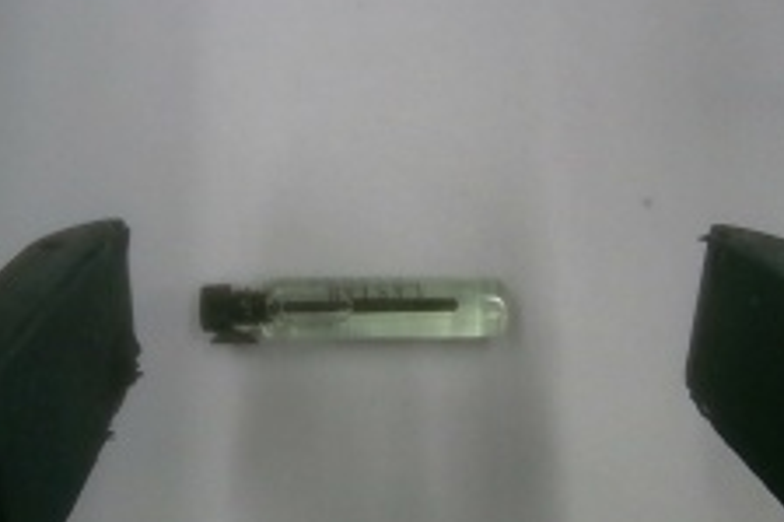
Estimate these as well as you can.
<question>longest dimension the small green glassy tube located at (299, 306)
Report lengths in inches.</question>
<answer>About 2 inches, I think.</answer>
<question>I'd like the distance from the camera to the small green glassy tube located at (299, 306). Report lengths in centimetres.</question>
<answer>Estimated at 13 centimetres.</answer>
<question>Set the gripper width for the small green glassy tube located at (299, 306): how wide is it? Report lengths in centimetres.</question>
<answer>Approximately 1 centimetre.</answer>
